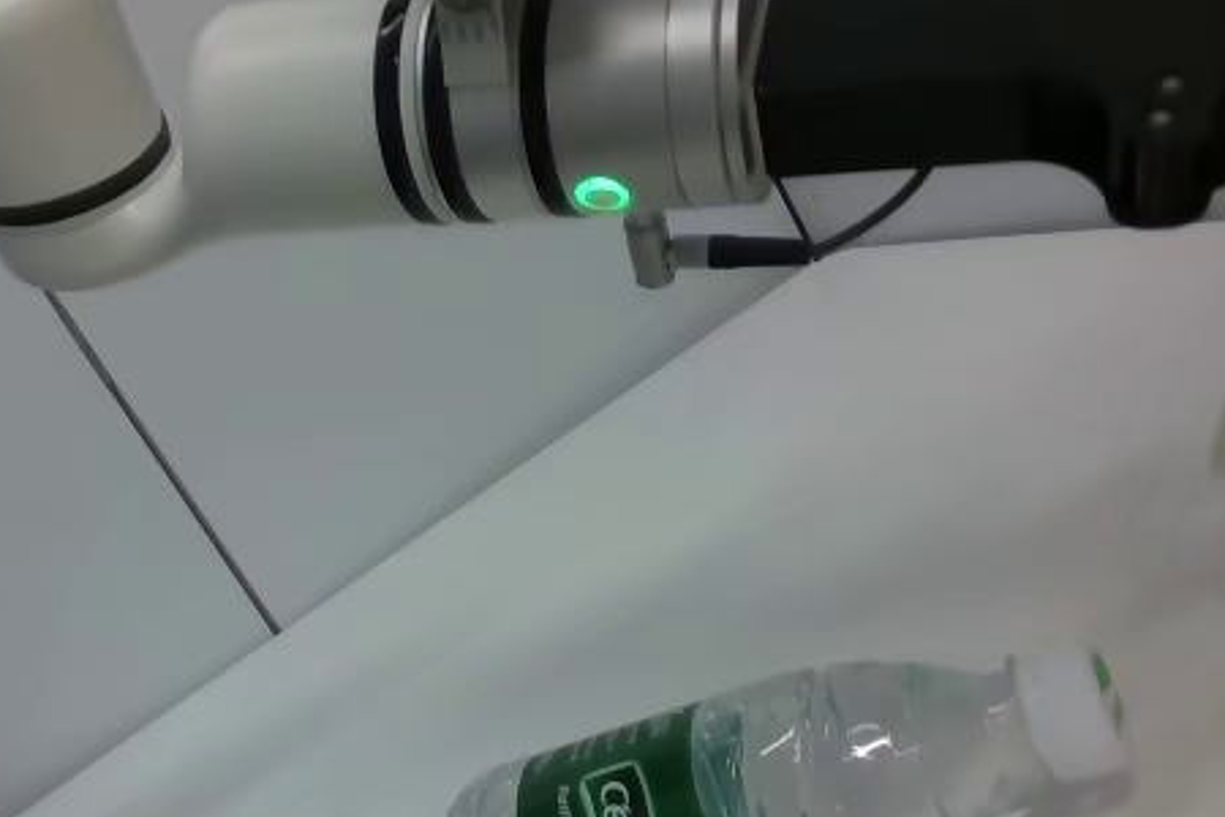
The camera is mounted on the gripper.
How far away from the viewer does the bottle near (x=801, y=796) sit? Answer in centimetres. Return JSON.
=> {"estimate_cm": 40.6}
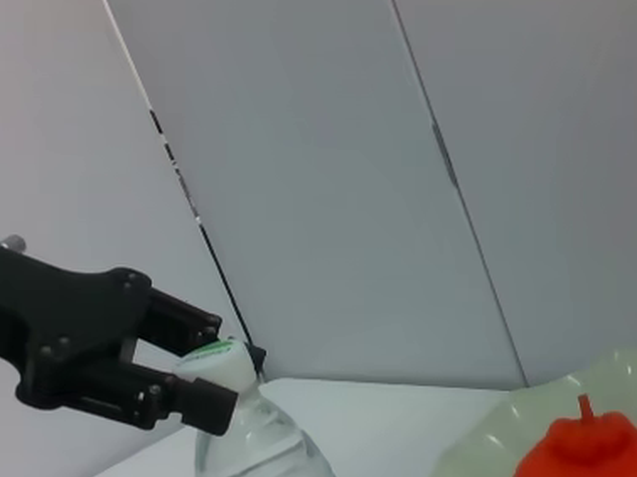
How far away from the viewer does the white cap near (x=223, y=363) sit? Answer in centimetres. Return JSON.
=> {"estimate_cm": 42.0}
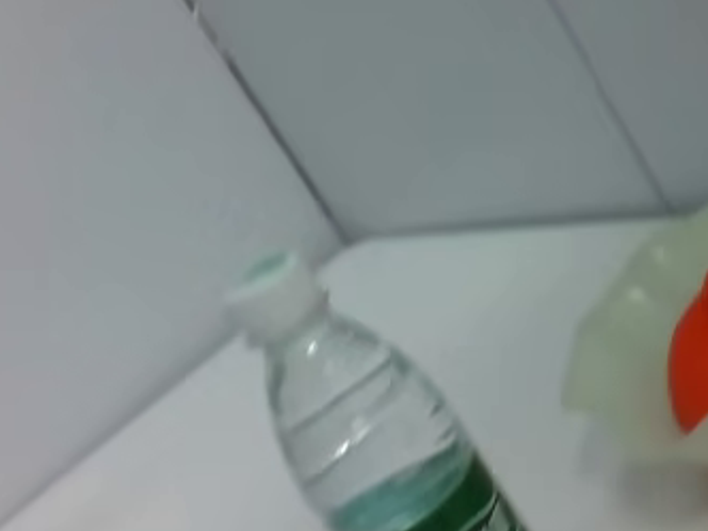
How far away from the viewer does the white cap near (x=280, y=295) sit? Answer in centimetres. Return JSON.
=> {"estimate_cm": 43.1}
